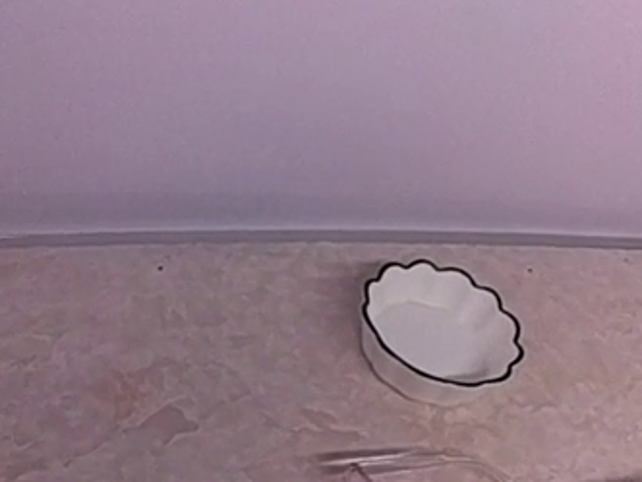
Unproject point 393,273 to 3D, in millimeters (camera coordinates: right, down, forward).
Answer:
(62, 28, 587)

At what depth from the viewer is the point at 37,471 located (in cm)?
40.6

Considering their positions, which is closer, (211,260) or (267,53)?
(267,53)

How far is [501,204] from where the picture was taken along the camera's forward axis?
0.753 metres

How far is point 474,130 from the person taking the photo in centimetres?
67.3

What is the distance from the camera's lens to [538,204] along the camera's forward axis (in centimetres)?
77.3

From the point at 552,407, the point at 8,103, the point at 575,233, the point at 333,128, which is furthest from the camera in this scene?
the point at 575,233

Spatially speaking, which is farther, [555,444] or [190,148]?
[190,148]

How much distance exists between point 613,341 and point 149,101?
20.01 inches

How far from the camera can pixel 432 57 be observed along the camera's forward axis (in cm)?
60.1

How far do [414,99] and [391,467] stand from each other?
1.098 ft

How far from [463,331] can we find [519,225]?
0.245 meters

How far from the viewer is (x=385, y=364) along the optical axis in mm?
523

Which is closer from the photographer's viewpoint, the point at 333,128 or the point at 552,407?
the point at 552,407

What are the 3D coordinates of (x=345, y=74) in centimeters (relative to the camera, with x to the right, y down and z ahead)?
(1.9, -14.6, 58.9)

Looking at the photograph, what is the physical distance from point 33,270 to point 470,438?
0.386 meters

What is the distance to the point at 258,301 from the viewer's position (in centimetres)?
58.0

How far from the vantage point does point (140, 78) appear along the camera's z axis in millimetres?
535

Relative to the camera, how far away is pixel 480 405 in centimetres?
54.6

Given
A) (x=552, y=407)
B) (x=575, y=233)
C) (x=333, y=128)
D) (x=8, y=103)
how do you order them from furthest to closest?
(x=575, y=233)
(x=333, y=128)
(x=552, y=407)
(x=8, y=103)

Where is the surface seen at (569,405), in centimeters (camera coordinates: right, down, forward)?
(22.3, 14.5, 57.2)

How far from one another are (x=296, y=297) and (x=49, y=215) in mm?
239

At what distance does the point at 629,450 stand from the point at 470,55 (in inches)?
15.30
